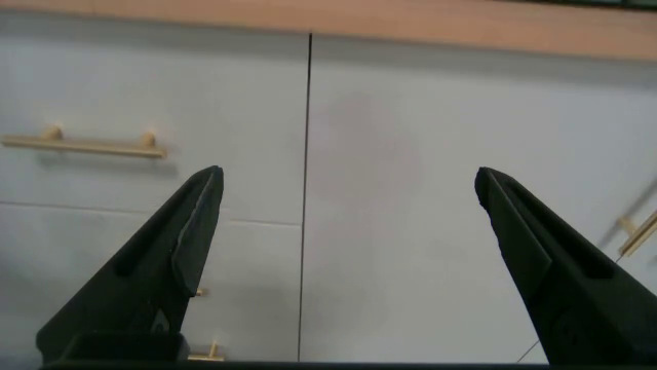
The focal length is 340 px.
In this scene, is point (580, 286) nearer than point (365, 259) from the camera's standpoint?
Yes

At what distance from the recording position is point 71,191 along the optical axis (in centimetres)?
36.1

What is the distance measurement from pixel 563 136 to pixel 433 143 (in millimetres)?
122

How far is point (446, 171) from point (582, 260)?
273mm

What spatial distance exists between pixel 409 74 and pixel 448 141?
8.2cm

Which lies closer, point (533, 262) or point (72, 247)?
point (533, 262)

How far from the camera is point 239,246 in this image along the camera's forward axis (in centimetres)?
43.1

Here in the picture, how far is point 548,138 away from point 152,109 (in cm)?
36.7

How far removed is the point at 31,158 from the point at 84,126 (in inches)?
3.09

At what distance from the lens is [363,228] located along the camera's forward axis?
40.9 cm

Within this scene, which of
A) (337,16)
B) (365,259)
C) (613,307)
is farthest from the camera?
(365,259)

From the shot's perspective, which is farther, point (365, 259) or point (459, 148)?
point (365, 259)

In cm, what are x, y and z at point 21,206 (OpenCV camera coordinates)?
(-34.5, 2.5, 37.5)

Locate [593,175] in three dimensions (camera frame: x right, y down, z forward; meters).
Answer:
(0.278, -0.009, 0.347)

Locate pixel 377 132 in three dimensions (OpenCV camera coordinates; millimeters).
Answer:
(47, -48, 314)

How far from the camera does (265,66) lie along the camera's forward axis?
0.887ft

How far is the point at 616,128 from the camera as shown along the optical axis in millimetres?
310

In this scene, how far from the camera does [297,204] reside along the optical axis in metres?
0.38

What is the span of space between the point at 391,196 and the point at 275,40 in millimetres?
202

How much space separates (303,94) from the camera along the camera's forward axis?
28.8 cm

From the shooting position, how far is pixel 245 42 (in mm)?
257

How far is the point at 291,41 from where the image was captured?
25.7 centimetres

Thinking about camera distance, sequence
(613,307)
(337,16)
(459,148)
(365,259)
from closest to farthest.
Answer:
(613,307)
(337,16)
(459,148)
(365,259)
